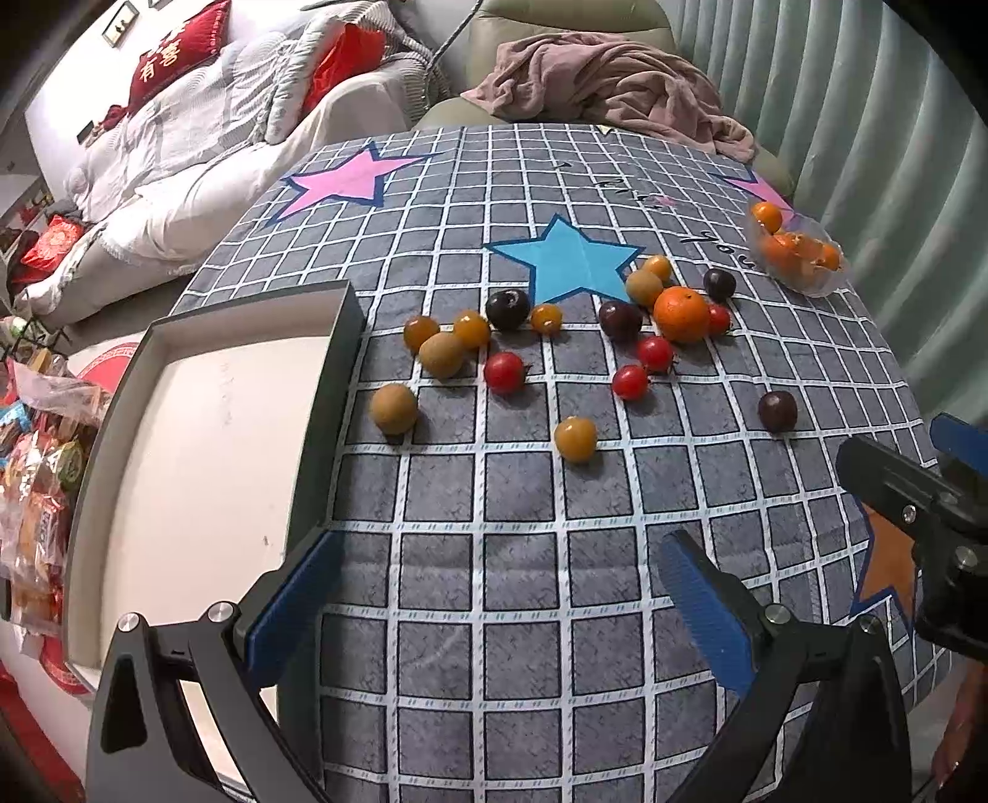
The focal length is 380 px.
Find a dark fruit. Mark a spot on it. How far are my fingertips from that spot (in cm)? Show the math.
Where the fingertips would meet: at (497, 521), depth ≈ 13.1 cm
Dark fruit: at (509, 307), depth ≈ 22.1 cm
Ahead = object depth - fingertip depth = 22.1 - 13.1 = 9.0 cm
Right of the fingertips ≈ 0.7 cm
Down from the fingertips ≈ -10.3 cm
Straight-line distance = sqrt(ahead^2 + right^2 + down^2) = sqrt(9.0^2 + 0.7^2 + (-10.3)^2) = 13.7 cm
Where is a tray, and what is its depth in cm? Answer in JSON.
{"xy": [207, 472], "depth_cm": 18.6}
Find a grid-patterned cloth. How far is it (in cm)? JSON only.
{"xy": [506, 645], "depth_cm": 14.9}
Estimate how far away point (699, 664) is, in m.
0.137
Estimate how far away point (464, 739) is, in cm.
12.5
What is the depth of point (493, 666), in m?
0.144
